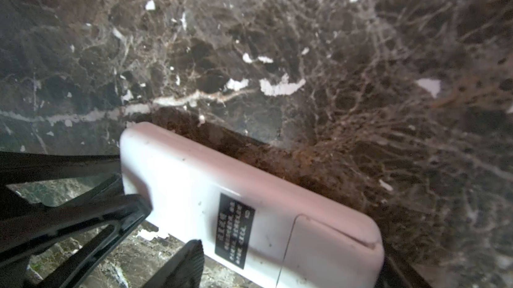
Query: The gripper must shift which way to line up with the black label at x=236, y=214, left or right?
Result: Easy: left.
